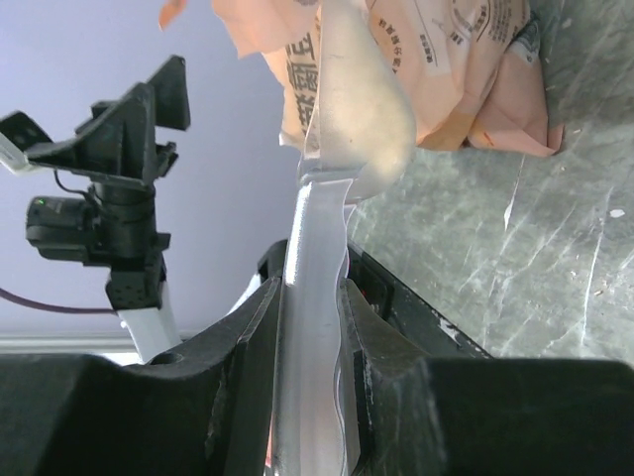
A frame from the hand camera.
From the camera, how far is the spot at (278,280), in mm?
139 mm, roughly.
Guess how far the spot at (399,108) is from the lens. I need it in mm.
Approximately 167 mm.
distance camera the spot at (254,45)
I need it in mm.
The spot at (254,45) sits about 221 mm away.
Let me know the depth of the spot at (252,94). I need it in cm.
The spot at (252,94) sits about 75.1 cm away.
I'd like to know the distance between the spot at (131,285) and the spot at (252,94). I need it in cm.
Just about 45.3 cm.
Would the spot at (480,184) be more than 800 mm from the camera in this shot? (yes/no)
no
